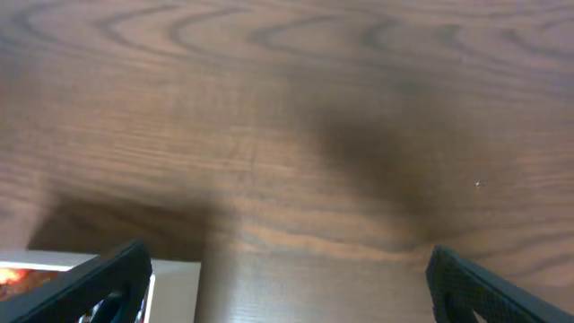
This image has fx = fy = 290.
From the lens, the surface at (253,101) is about 13.0 in away.
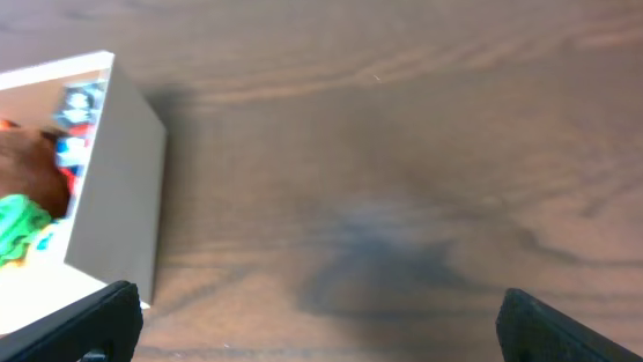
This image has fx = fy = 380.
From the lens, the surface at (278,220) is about 12.5 in away.
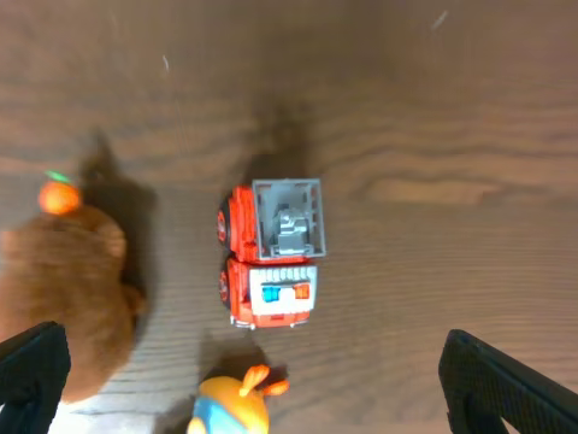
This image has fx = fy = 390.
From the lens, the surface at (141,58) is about 10.5 in away.
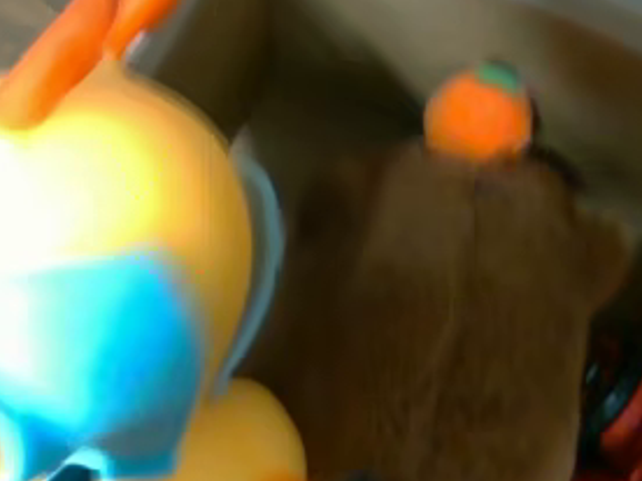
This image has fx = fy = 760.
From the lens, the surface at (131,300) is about 3.6 in away.
